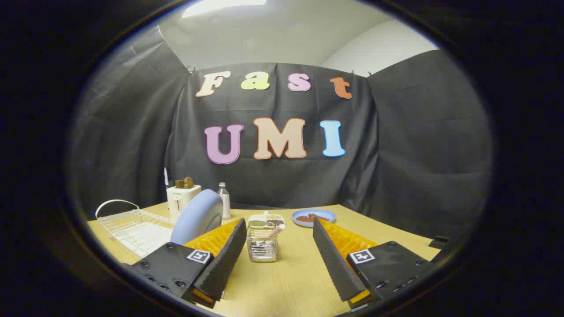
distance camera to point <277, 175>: 0.981 m.
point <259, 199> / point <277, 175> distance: 0.239 m.
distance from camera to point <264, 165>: 0.964 m.
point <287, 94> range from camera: 0.962 m.
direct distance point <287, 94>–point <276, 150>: 0.494 m.
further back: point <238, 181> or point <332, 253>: Point <238, 181>.
